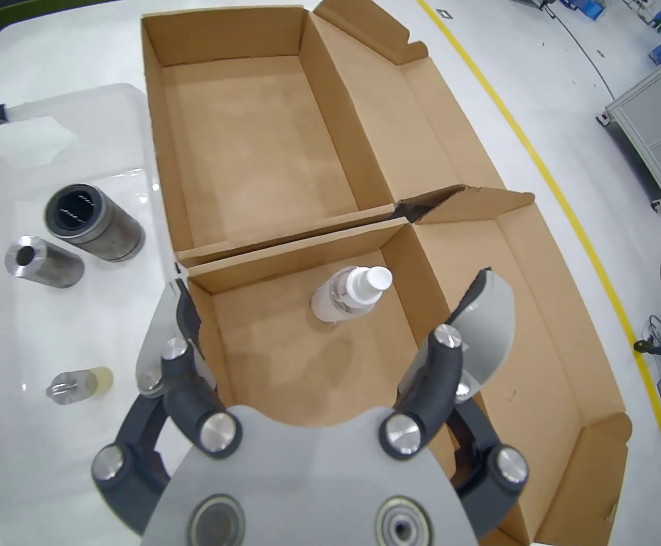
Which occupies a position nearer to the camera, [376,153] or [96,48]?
[376,153]

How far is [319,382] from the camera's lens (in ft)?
0.84

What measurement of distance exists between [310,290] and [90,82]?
41.4 cm

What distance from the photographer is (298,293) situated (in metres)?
0.28

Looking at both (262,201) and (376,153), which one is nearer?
(376,153)

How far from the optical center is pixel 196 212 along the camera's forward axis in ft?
0.93

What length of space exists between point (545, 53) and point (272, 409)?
359.8cm

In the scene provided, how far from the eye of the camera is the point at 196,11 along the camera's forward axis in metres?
0.28

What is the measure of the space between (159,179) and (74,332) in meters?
0.18

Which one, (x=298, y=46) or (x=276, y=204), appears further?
(x=298, y=46)

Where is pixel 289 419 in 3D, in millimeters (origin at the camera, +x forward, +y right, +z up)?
(242, -33, -155)

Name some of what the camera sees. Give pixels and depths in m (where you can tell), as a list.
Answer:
- dark linear bearing (94, 222): 0.195 m
- small bolt (77, 385): 0.186 m
- small white bottle (351, 294): 0.168 m
- metal cylinder (43, 261)
- clear tray (77, 109)

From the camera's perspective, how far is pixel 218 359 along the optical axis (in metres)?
0.22

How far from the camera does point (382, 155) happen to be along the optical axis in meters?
0.27

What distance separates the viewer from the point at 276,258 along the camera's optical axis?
228 millimetres

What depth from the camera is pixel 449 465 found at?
9.96 inches

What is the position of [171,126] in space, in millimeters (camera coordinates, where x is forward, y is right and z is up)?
(307, -194, 175)

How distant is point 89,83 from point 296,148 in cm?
29.9
